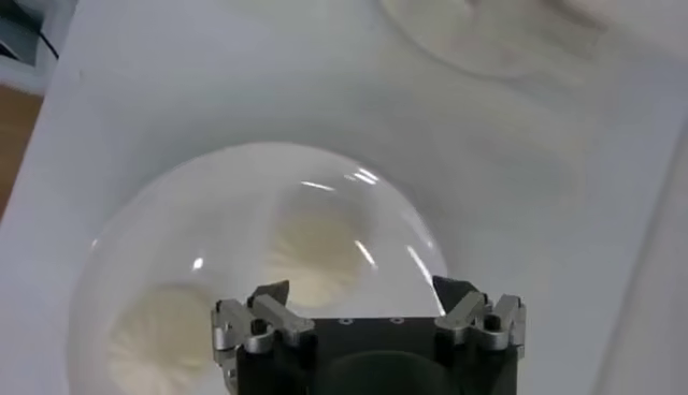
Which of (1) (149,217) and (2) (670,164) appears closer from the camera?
(1) (149,217)

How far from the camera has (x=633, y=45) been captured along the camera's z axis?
0.374 meters

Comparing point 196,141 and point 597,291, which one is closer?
point 196,141

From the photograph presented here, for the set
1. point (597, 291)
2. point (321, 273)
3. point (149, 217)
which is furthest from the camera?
point (597, 291)

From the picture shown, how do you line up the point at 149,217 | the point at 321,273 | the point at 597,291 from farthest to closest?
the point at 597,291, the point at 321,273, the point at 149,217

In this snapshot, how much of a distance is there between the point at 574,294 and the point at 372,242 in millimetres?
237

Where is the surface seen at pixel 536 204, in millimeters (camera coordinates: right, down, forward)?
(195, 0, 361)

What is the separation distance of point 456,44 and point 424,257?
7.95 inches

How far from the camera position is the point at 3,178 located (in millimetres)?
771

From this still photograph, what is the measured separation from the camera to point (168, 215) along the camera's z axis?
0.911 ft

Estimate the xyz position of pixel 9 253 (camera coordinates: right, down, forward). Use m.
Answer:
(-0.258, 0.038, 0.268)

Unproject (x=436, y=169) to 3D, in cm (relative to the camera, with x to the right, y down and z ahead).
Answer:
(8.6, -3.3, 33.7)

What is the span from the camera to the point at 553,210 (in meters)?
0.366

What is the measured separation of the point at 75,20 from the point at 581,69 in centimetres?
45.9

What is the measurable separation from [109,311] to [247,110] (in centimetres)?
19.6

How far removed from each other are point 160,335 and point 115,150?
15.5 centimetres

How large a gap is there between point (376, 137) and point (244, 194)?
0.127 metres

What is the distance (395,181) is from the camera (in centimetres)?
32.9

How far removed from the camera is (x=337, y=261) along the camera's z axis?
1.044ft

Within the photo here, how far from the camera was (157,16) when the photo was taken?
0.280 m

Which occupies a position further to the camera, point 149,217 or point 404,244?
point 404,244

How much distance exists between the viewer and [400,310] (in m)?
0.333

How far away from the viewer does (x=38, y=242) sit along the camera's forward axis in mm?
271
